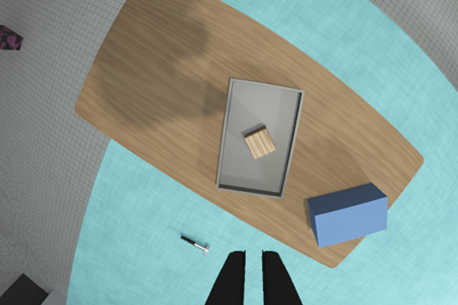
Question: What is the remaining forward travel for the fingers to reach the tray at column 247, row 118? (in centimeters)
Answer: About 26.6 centimeters.

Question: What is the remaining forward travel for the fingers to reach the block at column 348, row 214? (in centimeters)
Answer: About 21.5 centimeters.

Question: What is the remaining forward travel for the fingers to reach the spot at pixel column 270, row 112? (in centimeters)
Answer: About 26.6 centimeters.

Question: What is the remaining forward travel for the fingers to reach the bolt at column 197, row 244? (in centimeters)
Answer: About 26.0 centimeters.

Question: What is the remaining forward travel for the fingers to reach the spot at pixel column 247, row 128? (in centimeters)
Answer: About 26.6 centimeters.

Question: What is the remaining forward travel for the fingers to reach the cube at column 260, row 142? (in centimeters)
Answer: About 23.5 centimeters.

